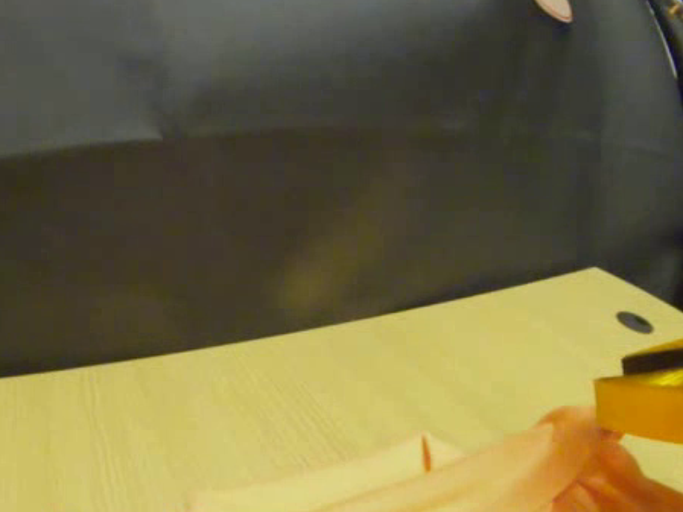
Q1. When you look at this picture and think about how far things are from the camera, which would you say is nearer, the surface at [137, 94] or the surface at [326, 219]?
A1. The surface at [137, 94] sits closer.

Q2. Work out how far the surface at [63, 436] is from the camera's viewpoint.
A2. That's 10.4 in.

Q3. the depth at the surface at [341, 40]?
A3. 15.4 in.

Q4. What depth does the camera see the surface at [174, 486] at?
A4. Estimated at 9.6 in.

Q5. Give me the range from the camera to the surface at [145, 193].
A5. Maybe 13.5 in.

Q6. What's the z-distance of the surface at [359, 55] from the camera?
A6. It's roughly 15.9 in from the lens.

